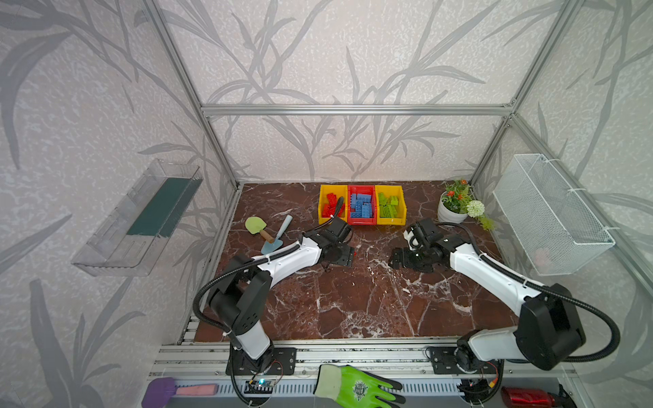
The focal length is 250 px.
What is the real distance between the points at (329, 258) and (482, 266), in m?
0.37
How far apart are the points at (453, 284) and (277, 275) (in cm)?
68.4
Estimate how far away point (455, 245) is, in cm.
60.1
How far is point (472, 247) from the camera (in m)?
0.58
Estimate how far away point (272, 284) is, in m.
0.51
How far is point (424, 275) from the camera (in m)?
0.93
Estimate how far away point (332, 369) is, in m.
0.72
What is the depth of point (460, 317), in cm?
83.7
